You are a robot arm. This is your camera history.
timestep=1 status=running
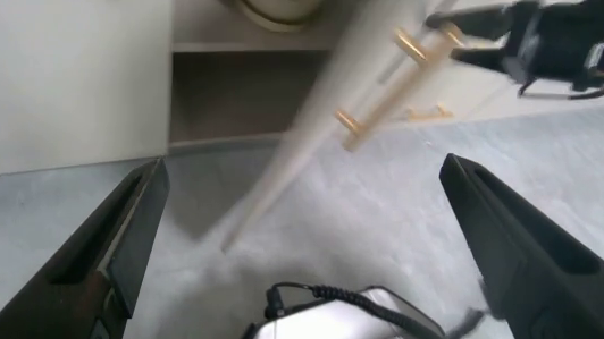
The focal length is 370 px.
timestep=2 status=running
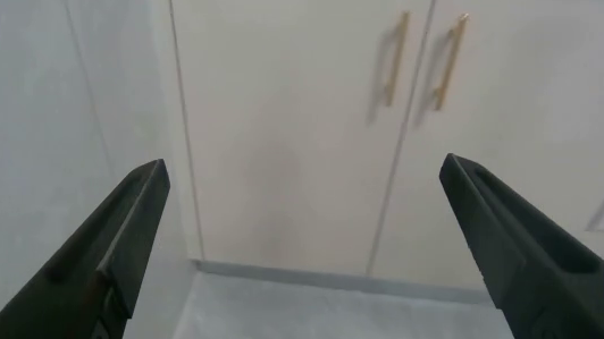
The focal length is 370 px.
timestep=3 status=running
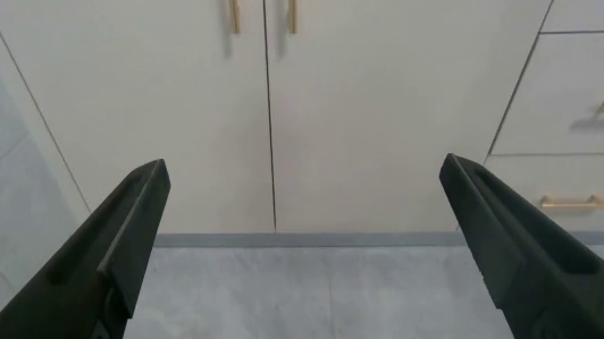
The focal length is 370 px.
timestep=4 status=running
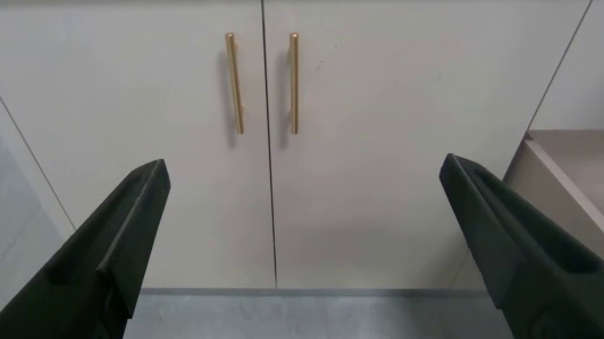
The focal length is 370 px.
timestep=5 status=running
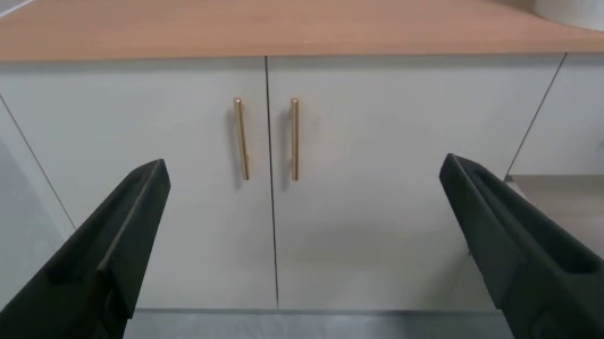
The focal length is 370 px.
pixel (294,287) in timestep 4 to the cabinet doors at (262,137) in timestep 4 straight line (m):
0.408
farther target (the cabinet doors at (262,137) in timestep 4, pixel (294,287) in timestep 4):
pixel (294,287) in timestep 4
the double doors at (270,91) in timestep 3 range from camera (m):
0.587
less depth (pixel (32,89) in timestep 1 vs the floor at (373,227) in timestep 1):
pixel (32,89) in timestep 1
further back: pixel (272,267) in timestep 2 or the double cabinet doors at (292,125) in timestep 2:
pixel (272,267) in timestep 2
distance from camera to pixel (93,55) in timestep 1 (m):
0.430
